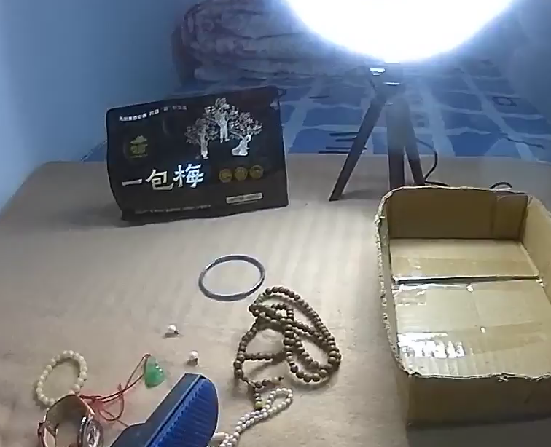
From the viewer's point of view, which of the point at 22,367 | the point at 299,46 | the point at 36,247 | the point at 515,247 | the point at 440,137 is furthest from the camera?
the point at 299,46

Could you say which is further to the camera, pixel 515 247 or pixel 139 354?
pixel 515 247

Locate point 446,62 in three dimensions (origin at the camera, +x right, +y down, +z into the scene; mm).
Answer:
(560, -566, 1395)

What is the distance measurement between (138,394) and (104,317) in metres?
0.118

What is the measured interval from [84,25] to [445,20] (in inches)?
31.10

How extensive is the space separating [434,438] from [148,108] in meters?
0.498

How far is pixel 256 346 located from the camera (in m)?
0.388

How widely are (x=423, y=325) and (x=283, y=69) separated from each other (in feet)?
3.408

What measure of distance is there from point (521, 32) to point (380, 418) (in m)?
1.731

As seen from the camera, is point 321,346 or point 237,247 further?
point 237,247

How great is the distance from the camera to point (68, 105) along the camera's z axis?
86.6cm

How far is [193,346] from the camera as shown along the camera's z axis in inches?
15.59

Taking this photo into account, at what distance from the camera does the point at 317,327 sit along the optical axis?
1.281 ft

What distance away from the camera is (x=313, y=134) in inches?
33.54

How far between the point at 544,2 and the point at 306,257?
1.618 metres

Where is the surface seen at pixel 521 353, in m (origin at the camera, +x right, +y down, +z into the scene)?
(0.201, 0.110, 0.322)

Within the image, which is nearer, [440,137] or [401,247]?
[401,247]

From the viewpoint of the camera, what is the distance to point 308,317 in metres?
0.409

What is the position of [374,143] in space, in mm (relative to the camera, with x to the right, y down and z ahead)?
(174, -145, 788)

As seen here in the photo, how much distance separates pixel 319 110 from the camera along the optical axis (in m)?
0.982

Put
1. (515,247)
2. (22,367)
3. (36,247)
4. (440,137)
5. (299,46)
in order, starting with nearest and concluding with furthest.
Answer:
(22,367), (515,247), (36,247), (440,137), (299,46)

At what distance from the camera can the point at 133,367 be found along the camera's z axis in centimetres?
38.1

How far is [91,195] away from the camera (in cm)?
69.1
